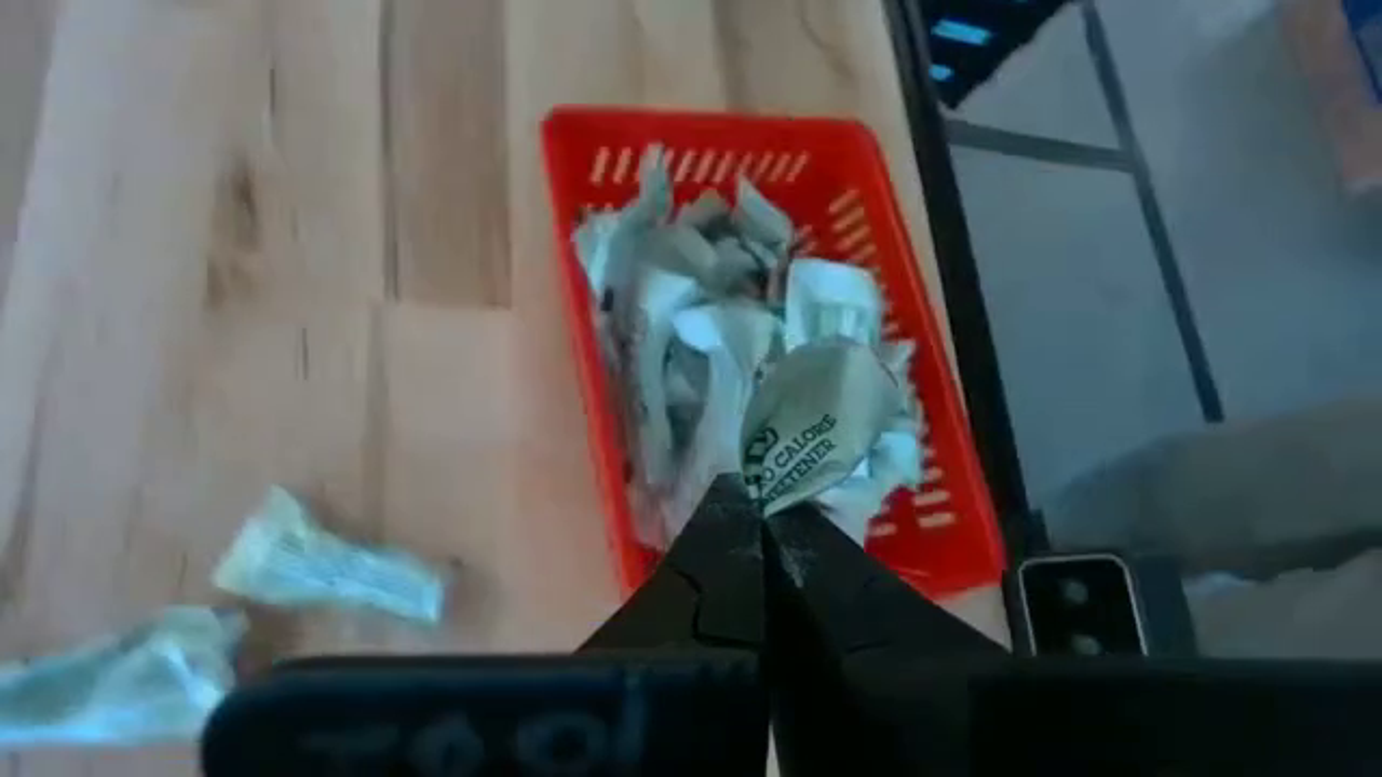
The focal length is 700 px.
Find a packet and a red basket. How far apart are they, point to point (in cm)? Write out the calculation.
Packet: at (290, 564), depth: about 18.9 cm
Red basket: at (808, 160), depth: about 25.2 cm
Offset in the image plane: about 19.9 cm
Depth offset = 25.2 - 18.9 = 6.3 cm
Distance = sqrt(offset in the image plane^2 + depth offset^2) = sqrt(19.9^2 + 6.3^2) = 20.9 cm
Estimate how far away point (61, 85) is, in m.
0.21
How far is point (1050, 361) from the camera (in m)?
1.55
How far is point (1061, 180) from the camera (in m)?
1.76
